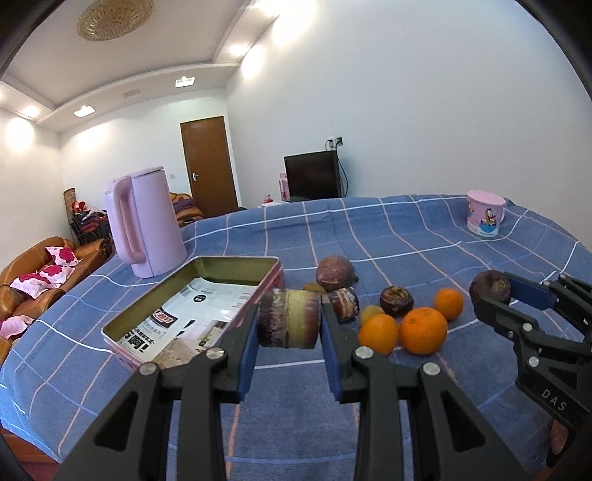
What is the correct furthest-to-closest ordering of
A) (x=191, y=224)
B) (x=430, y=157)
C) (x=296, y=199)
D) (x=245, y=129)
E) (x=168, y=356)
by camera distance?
1. (x=245, y=129)
2. (x=296, y=199)
3. (x=430, y=157)
4. (x=191, y=224)
5. (x=168, y=356)

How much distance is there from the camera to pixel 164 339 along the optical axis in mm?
223

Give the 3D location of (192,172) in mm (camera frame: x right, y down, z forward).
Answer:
(-1823, -1501, 3785)

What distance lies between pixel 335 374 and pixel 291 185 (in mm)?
2251

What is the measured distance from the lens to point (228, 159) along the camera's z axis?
406.9 cm

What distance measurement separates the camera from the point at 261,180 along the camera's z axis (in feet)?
10.652

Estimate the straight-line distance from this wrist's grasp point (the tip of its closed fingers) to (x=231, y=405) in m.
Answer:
0.100

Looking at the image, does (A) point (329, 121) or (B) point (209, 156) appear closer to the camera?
(A) point (329, 121)

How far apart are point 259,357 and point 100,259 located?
3.193 metres

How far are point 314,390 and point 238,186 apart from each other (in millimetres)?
4509

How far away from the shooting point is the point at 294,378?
16.8 cm

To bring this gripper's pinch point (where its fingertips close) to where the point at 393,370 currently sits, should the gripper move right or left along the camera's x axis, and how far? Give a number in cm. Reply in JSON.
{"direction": "right", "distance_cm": 3.7}

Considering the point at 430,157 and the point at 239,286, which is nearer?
the point at 239,286

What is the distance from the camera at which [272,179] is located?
114.88 inches

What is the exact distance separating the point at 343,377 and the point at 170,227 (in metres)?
0.448

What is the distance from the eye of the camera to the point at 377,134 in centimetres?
130.6

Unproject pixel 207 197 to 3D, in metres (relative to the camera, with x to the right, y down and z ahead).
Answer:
(-1.576, -1.061, 4.064)

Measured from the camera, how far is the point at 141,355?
0.196 metres

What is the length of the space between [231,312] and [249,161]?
11.637 feet

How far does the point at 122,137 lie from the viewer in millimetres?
2886

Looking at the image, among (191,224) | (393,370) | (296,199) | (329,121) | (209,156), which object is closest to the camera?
(393,370)

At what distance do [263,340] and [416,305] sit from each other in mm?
199

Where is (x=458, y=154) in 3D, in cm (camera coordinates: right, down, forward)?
(90.3, -53.0, 87.5)

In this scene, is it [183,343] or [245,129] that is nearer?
[183,343]

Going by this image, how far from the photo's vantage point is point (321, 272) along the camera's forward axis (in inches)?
10.47

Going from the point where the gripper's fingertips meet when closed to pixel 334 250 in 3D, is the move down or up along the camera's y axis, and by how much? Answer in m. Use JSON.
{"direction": "up", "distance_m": 0.039}

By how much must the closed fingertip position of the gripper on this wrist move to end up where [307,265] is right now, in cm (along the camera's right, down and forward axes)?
(2.8, -1.5, 22.6)
